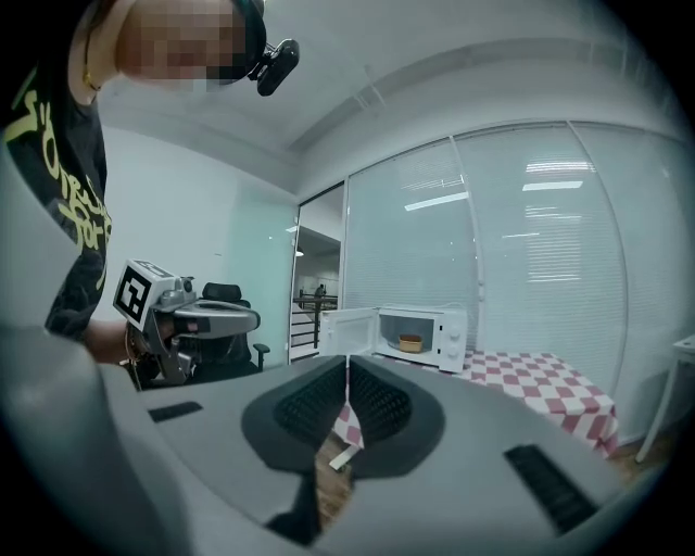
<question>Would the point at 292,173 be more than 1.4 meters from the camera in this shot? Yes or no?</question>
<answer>Yes.</answer>
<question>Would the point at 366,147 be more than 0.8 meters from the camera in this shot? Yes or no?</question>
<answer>Yes.</answer>
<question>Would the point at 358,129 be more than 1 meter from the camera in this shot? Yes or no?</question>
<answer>Yes.</answer>
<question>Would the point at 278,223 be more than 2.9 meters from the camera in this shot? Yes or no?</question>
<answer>No.</answer>
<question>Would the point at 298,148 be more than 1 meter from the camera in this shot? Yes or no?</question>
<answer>Yes.</answer>
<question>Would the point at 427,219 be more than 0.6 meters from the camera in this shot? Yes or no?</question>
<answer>Yes.</answer>
